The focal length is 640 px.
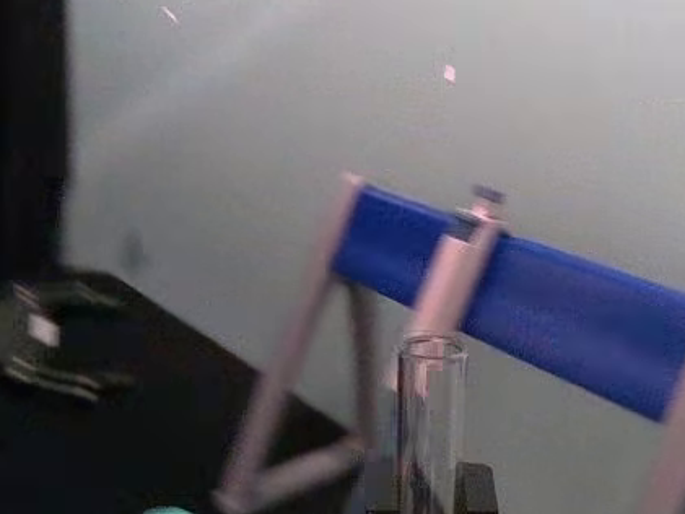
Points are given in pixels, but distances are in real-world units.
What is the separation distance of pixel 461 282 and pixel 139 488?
1.053 feet

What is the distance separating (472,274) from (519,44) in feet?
0.699

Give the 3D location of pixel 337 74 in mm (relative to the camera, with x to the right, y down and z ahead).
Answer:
(-4, -176, 624)

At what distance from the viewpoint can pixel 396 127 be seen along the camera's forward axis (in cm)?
58.1

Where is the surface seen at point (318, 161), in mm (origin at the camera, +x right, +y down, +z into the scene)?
(-23, -96, 656)

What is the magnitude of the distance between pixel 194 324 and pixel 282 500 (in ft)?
1.162

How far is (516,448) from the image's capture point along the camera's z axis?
523mm

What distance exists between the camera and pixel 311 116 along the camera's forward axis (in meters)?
0.655

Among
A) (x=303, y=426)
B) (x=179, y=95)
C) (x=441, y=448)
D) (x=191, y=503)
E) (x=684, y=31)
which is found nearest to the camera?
(x=441, y=448)

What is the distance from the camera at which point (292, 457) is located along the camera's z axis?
596 millimetres

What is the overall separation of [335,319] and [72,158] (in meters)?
0.592

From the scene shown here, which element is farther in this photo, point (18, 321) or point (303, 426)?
point (303, 426)

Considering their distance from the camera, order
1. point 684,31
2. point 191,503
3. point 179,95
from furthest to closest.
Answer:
point 179,95, point 191,503, point 684,31

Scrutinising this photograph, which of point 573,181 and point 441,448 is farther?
point 573,181

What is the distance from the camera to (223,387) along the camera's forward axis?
693 mm

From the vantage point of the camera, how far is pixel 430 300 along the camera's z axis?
1.255 ft

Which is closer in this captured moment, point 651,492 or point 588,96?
point 651,492

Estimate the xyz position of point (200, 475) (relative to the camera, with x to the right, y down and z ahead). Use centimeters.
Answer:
(-11.9, 18.5, 54.6)

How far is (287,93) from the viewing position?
676 mm

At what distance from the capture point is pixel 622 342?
33.3 cm

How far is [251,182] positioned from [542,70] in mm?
362

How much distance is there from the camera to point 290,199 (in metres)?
0.689

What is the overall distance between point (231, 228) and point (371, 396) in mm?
289
